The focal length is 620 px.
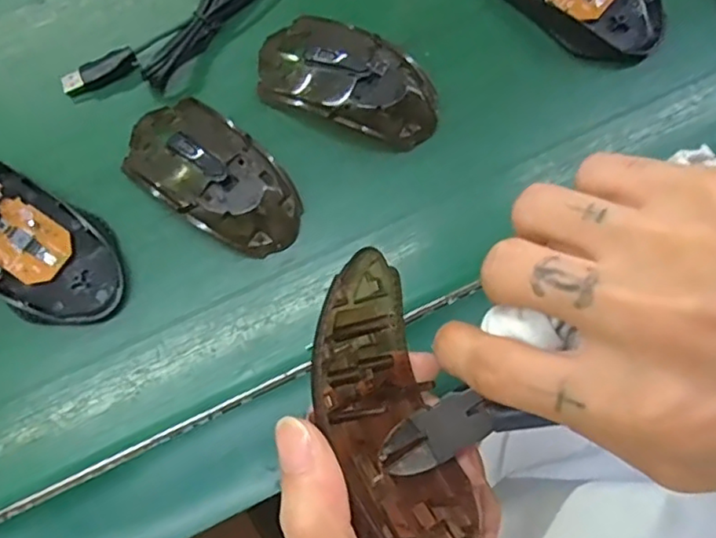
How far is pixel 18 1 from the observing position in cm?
38.4

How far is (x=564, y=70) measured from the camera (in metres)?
0.380

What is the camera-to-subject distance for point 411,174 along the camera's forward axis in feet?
1.203

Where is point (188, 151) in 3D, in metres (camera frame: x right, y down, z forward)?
(-0.091, -0.063, 0.334)

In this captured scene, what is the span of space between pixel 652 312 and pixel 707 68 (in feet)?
0.998

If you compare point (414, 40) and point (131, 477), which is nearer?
point (131, 477)

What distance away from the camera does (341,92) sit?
348 mm

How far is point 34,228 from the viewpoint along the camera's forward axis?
34.3 cm

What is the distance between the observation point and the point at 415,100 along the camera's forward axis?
0.361 m

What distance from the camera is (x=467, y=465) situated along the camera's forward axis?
0.227 meters

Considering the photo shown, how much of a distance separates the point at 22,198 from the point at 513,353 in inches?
11.84

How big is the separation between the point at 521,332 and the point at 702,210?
6.1 cm

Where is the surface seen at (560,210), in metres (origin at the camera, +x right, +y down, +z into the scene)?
(0.060, -0.017, 0.184)

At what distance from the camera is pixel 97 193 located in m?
0.361

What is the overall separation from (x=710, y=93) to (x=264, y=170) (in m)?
0.275

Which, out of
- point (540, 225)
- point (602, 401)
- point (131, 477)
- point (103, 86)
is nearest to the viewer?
point (602, 401)

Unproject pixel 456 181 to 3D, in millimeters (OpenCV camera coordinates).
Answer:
(58, -52, 367)

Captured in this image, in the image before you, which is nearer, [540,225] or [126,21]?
[540,225]

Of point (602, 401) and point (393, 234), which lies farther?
point (393, 234)

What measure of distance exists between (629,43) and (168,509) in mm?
381

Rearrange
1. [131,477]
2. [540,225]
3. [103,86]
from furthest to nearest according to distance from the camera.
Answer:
1. [103,86]
2. [131,477]
3. [540,225]

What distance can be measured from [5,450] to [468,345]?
26.9 centimetres

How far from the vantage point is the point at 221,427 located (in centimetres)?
33.4
